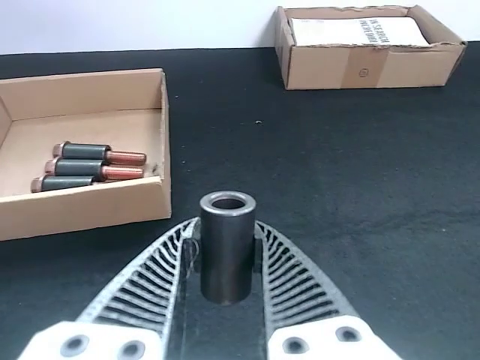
How long is the dark sleeve at (227,247)? I need it in cm. Round it.
4 centimetres
Which lies at the greater depth: the cardboard box at (90,202) or the dark sleeve at (227,247)?
The cardboard box
How wide is the dark sleeve at (227,247), so I know how far to open the claw? I need it in cm. Round it.
2 centimetres
